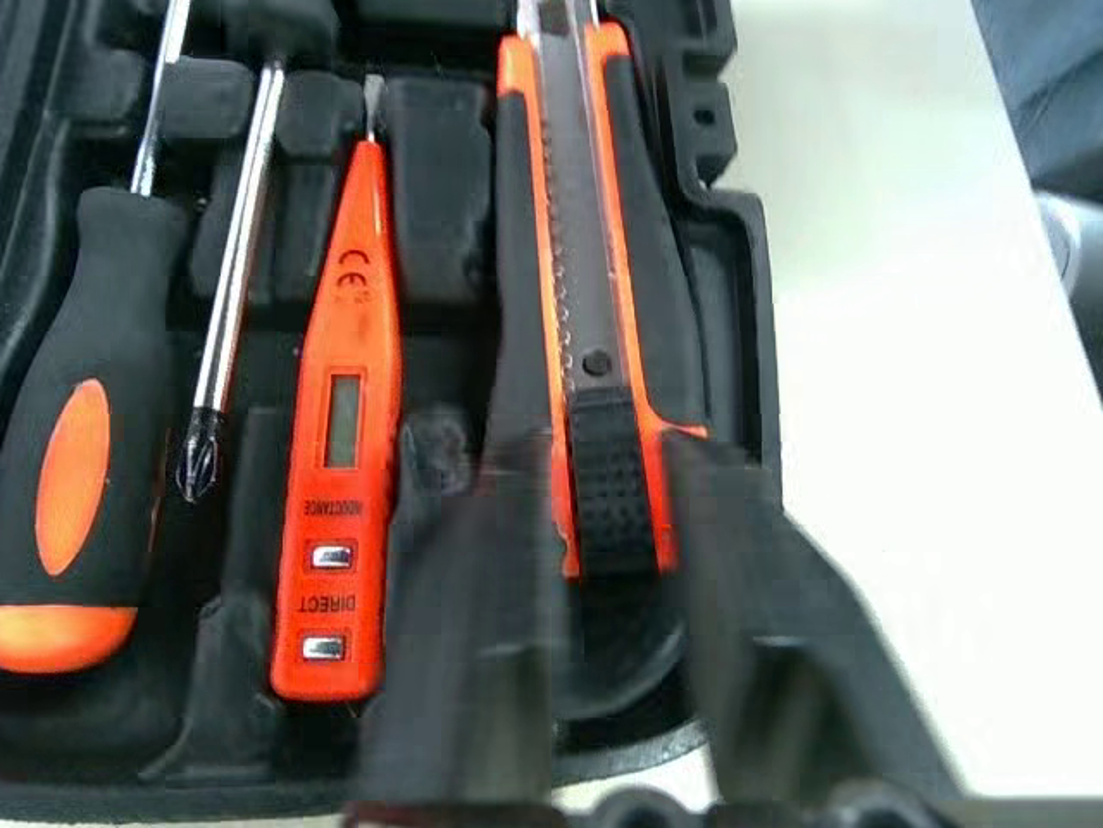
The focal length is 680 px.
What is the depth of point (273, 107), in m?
0.135
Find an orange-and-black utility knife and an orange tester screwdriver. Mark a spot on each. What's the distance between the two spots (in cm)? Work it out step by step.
Orange-and-black utility knife: pixel (598, 323), depth ≈ 11.5 cm
Orange tester screwdriver: pixel (328, 651), depth ≈ 10.3 cm
Gap across the image ≈ 6.7 cm
Depth gap = 11.5 − 10.3 = 1.2 cm
Total distance = √(gap across the image² + depth gap²) = √(6.7² + 1.2²) = 6.8 cm
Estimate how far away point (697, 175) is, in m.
0.136
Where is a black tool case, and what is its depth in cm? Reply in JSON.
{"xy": [174, 732], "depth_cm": 10.1}
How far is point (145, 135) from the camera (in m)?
0.133
